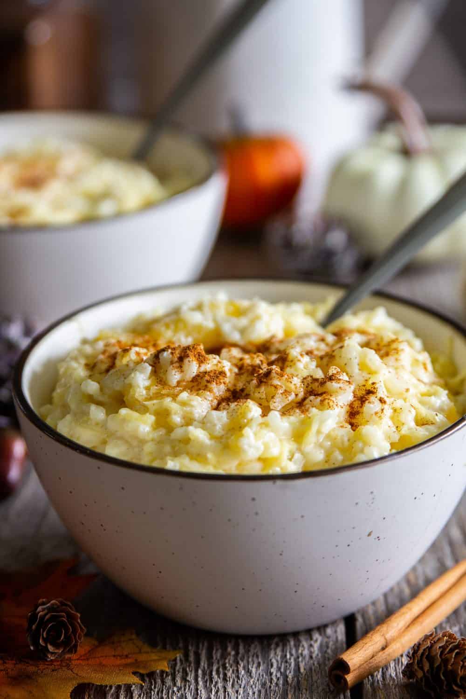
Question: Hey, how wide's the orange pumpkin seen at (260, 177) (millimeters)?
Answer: around 58 mm

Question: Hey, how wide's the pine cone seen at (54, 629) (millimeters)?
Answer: around 20 mm

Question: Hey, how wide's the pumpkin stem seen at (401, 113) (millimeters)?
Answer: around 14 mm

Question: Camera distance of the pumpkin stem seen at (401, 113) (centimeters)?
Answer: around 73.2 cm

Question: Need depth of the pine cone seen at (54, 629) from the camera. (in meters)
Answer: around 0.483 m

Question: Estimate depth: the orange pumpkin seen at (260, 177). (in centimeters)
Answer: around 76.6 cm

